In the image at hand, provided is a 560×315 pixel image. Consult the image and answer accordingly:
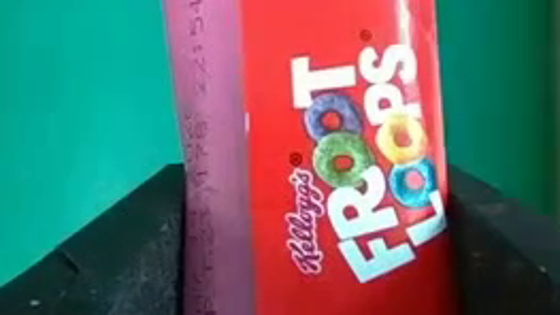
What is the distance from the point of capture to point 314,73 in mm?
85

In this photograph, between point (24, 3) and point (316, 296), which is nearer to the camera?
point (316, 296)

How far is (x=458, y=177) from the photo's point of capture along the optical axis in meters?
0.100

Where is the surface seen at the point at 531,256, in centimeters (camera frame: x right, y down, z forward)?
(2.7, 1.0, 7.7)

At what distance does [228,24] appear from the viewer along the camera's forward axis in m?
0.086

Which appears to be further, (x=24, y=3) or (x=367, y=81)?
(x=24, y=3)

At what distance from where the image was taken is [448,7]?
29.0cm

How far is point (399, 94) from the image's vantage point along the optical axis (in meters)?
0.086

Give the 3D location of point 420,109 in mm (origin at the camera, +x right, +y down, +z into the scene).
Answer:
(18, -6, 88)

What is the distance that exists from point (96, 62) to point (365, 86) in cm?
21.1

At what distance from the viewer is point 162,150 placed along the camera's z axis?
0.275 metres

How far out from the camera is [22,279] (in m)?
0.070

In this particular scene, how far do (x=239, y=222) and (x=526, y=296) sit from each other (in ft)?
0.110

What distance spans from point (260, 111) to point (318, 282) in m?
0.022

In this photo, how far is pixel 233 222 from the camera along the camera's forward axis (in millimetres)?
87

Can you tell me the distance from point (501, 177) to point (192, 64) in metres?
0.220

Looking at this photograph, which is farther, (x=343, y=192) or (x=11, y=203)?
(x=11, y=203)

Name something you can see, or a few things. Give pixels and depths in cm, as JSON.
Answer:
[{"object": "pink-red cereal box", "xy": [318, 173], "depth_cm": 8.5}]
